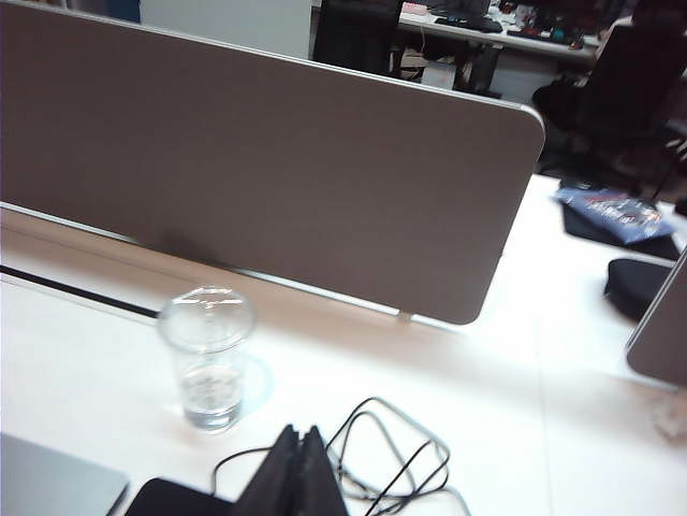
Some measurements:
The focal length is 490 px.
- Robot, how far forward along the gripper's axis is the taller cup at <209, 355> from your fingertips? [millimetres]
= 278
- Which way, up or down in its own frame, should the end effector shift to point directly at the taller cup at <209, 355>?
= down
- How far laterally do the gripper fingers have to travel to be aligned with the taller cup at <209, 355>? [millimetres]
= left by 128
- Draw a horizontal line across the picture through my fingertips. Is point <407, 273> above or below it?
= above
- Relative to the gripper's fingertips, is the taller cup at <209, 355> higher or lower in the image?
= higher
